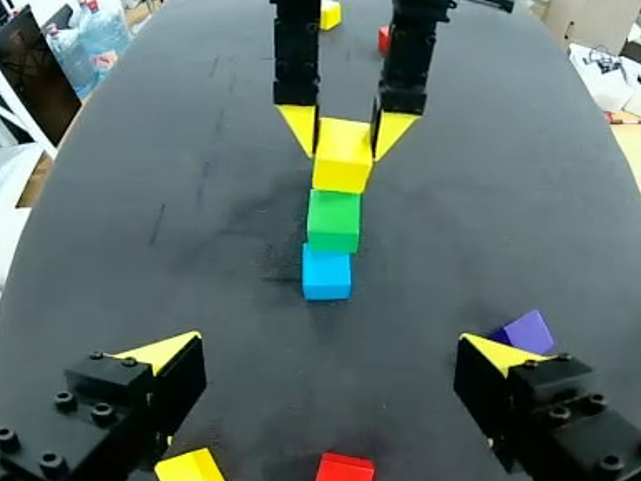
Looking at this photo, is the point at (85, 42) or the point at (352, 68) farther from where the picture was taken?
The point at (85, 42).
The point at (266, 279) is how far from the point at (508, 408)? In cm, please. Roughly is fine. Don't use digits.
Twenty centimetres.
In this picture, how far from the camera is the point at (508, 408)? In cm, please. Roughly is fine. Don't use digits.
Seven centimetres.
